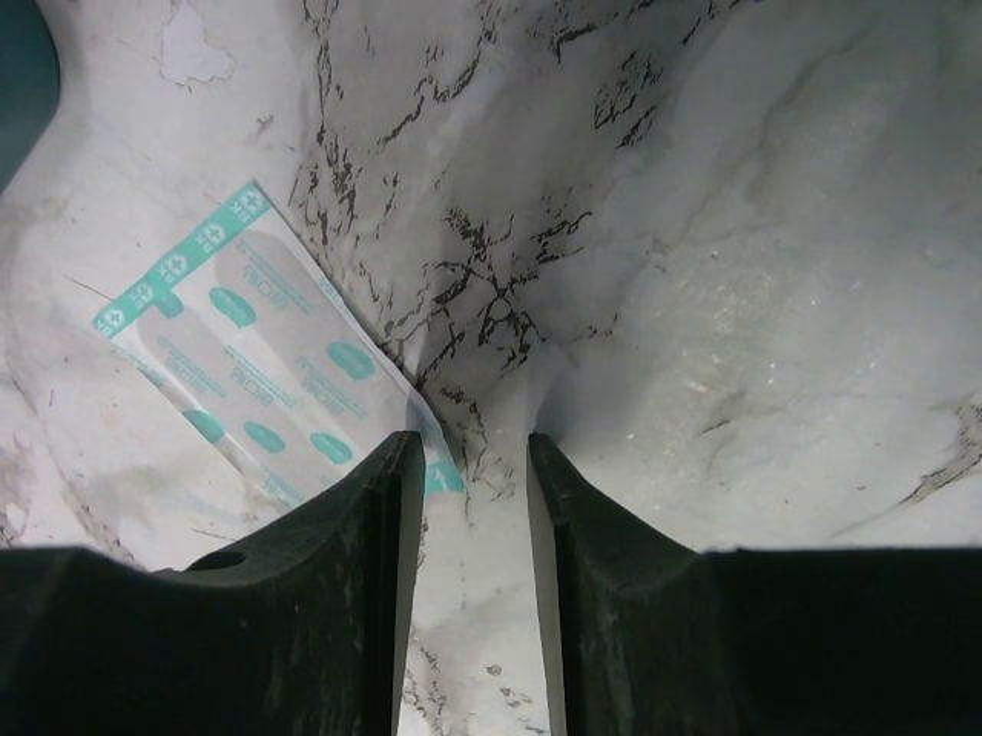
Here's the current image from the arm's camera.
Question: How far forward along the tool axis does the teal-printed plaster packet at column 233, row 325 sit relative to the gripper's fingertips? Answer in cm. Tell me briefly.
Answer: Looks like 2.3 centimeters.

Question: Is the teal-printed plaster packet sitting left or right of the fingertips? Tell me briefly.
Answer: Left, as far as I can tell.

